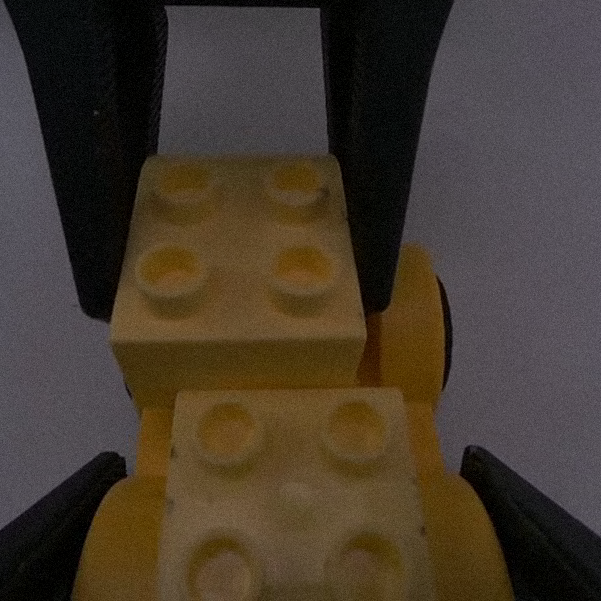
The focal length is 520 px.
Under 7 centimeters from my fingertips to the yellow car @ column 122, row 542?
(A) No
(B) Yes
B
